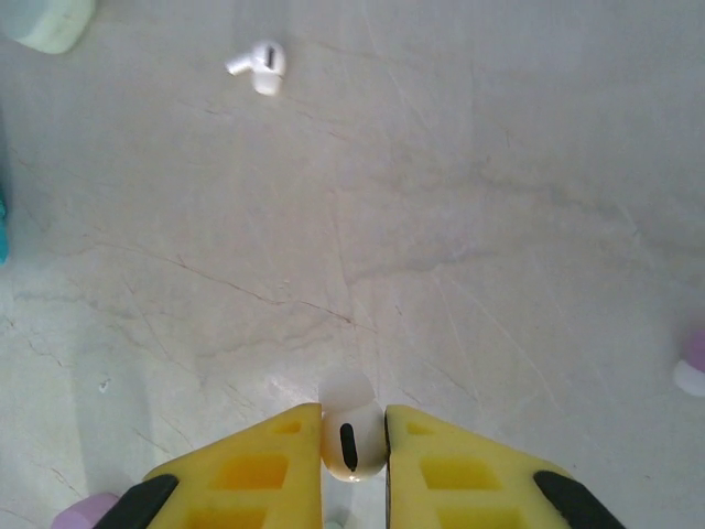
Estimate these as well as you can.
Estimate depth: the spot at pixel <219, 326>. 219 mm
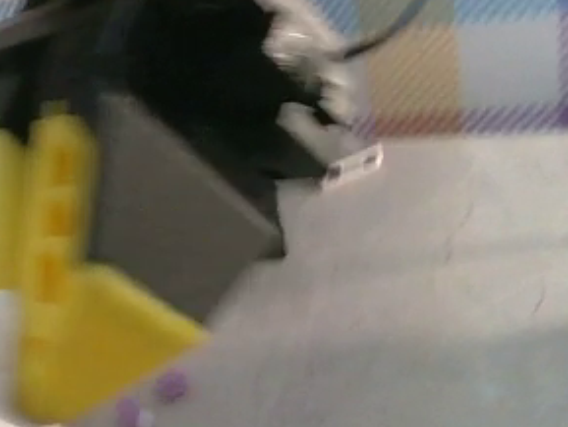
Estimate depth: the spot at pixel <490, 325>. 494 mm
